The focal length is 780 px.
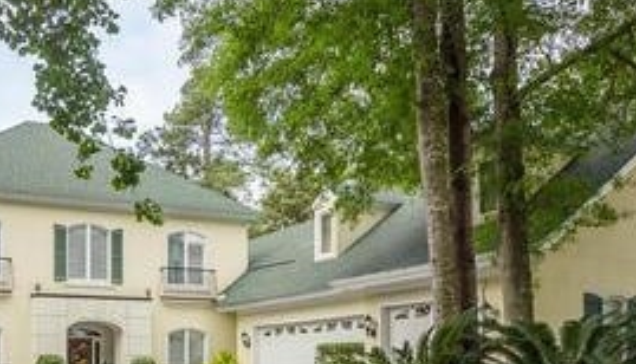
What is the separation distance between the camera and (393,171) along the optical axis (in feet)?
44.1

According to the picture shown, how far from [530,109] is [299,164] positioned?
3626 mm

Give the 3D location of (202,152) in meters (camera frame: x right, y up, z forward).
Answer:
(-5.70, 1.43, 37.87)

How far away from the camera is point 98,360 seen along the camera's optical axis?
2203 cm

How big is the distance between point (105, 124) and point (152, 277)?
1692 centimetres

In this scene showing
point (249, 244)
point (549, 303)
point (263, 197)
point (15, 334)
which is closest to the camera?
point (549, 303)

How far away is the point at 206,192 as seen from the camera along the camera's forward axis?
23.8m

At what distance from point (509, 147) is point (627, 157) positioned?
5.42 meters

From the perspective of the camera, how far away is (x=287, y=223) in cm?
3518

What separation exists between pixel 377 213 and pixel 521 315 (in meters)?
8.92

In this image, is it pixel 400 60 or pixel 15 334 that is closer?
pixel 400 60

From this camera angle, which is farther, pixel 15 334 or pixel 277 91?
pixel 15 334

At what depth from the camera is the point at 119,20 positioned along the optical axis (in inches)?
210

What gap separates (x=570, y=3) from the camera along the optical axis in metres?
11.7

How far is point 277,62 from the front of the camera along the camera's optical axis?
1191 cm

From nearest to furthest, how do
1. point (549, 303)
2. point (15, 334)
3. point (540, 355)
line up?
point (540, 355)
point (549, 303)
point (15, 334)

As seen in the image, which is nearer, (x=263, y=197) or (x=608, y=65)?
(x=608, y=65)

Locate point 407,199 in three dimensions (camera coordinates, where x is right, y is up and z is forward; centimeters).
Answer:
(224, -53, 2143)

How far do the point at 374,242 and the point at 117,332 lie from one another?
758 cm

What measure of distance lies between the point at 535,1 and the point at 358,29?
8.95 feet

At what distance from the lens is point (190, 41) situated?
41.2 feet

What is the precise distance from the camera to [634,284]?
651 inches

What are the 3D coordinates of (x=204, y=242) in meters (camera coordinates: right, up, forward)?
(-3.39, -1.79, 22.94)
